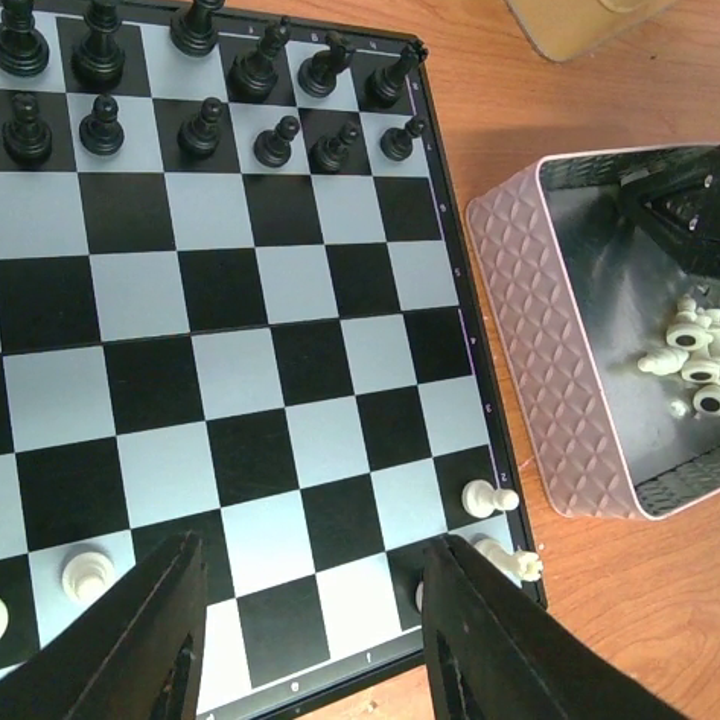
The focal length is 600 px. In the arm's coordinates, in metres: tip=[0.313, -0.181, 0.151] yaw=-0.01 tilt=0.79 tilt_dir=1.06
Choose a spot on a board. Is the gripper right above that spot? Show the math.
Board: at (124, 350)
Where the gripper would land: (162, 535)
Gap right in the picture ~ -0.017 m
Gap up in the picture ~ 0.063 m
Picture right, in the arm's axes = (cos(yaw), sin(yaw)) = (cos(-0.01), sin(-0.01)) = (1.000, -0.010)
Picture up, in the arm's axes = (-sin(yaw), cos(yaw)) = (0.010, 1.000)
Move = gap right * picture right + gap up * picture up = -0.017 * (1.000, -0.010) + 0.063 * (0.010, 1.000) = (-0.016, 0.063) m
Target = tip + move = (0.313, -0.181) + (-0.016, 0.063) = (0.297, -0.118) m
Distance to move = sqrt((-0.016)**2 + 0.063**2) = 0.065 m
Lined up (within 0.02 m)? 0.065 >= 0.02, so no
